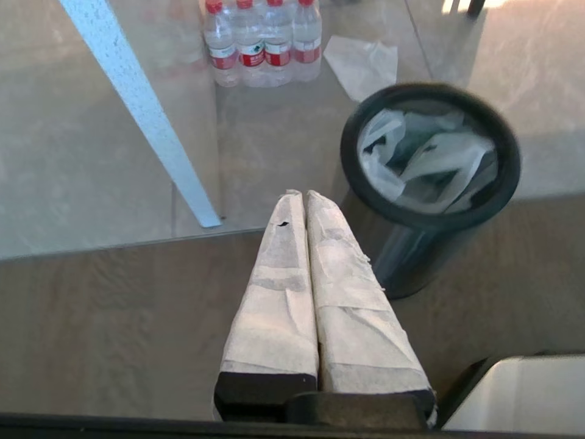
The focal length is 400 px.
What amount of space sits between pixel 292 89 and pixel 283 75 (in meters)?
0.042

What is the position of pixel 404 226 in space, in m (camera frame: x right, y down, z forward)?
(0.124, 0.008, 0.453)

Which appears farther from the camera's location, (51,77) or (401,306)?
(51,77)

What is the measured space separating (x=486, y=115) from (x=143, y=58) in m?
0.424

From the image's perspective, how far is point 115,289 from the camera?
77.0cm

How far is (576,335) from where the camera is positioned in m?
0.732

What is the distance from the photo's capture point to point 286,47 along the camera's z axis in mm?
888

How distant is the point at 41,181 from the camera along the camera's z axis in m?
0.877

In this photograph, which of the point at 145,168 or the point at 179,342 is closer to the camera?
the point at 179,342

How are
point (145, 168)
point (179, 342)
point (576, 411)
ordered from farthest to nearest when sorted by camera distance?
1. point (145, 168)
2. point (179, 342)
3. point (576, 411)

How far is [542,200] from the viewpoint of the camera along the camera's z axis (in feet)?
2.754

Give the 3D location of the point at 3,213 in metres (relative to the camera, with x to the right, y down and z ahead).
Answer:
(-0.657, -0.015, 0.849)

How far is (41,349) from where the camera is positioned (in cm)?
73.0

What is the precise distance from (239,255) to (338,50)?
59.3cm

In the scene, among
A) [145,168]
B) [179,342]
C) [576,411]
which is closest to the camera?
[576,411]

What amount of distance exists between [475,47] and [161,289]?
37.06 inches

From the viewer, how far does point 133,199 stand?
851mm

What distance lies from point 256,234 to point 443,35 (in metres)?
0.706

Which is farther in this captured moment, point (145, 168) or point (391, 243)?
point (145, 168)

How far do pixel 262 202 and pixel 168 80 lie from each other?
0.380 meters

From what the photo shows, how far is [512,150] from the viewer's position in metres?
0.497

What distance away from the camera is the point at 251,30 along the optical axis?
85.3 cm

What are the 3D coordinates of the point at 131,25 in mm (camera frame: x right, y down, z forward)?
(-168, -202, 404)
